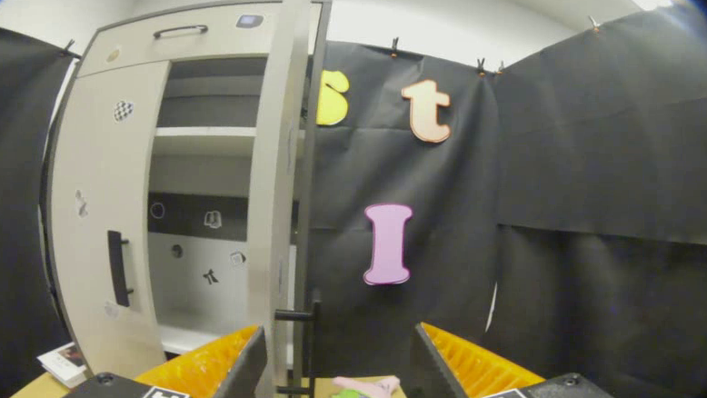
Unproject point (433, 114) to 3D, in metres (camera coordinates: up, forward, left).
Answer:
(0.365, 1.030, -0.300)

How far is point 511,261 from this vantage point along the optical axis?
960mm

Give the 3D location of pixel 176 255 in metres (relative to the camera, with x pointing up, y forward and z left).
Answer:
(-0.172, 0.689, 0.490)

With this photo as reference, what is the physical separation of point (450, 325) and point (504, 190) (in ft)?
2.067

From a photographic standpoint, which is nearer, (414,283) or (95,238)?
(95,238)

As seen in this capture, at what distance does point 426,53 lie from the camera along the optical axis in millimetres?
1086

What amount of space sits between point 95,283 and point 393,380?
87.8cm

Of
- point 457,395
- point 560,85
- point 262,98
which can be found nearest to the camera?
point 457,395

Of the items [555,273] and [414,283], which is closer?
[555,273]

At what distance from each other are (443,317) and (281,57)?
110.3cm

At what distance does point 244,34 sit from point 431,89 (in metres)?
0.815

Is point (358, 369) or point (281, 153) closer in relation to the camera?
point (281, 153)

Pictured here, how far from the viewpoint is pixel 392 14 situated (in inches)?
42.27

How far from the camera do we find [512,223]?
3.119 ft

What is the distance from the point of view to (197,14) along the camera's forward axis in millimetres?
399

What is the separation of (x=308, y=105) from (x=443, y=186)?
0.725 m

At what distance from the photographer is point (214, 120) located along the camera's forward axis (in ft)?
2.273

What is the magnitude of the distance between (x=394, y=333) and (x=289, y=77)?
1030 mm

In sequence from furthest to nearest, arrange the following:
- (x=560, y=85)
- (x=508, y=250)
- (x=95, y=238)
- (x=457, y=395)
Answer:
(x=508, y=250), (x=560, y=85), (x=95, y=238), (x=457, y=395)

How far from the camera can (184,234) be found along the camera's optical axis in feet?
2.286

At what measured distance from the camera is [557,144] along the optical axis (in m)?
0.783

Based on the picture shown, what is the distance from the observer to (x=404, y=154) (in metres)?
0.999

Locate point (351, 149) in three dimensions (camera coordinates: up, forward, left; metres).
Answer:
(0.190, 0.972, 0.007)
